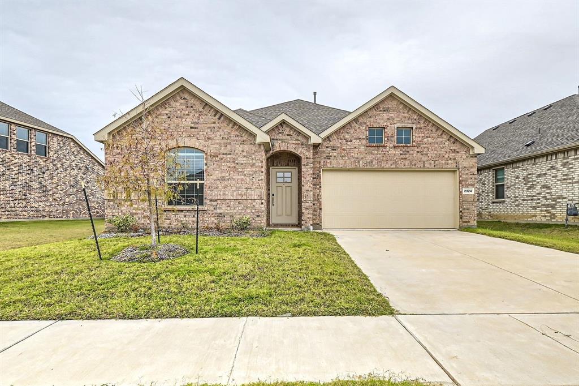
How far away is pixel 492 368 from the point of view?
2365 millimetres

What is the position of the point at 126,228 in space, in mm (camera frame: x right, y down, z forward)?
(-5569, 1211, 9547)

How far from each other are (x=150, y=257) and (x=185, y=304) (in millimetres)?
2610

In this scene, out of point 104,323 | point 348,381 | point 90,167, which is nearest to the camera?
point 348,381

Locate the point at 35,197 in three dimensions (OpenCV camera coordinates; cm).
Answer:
(-1573, 26, 1728)

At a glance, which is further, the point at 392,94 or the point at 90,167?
the point at 90,167

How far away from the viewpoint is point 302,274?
490cm

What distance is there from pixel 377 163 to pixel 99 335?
10.9 meters

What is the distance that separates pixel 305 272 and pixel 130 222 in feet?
23.8

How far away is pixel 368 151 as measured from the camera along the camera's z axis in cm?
1183

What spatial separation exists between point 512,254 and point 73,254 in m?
10.3

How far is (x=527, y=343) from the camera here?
9.11ft

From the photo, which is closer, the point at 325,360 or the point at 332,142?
the point at 325,360

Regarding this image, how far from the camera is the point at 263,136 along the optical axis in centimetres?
989

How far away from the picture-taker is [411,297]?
4027mm

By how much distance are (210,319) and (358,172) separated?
9.73 m

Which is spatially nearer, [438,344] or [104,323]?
[438,344]

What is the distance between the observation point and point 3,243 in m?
8.48

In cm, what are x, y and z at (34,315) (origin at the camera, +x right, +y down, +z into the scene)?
(-315, 151, 344)

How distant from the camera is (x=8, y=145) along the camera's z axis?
16.2 metres

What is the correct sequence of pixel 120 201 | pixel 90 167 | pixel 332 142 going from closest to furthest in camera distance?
1. pixel 120 201
2. pixel 332 142
3. pixel 90 167

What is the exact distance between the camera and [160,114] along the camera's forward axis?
994 cm

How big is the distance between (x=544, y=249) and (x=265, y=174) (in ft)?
28.6
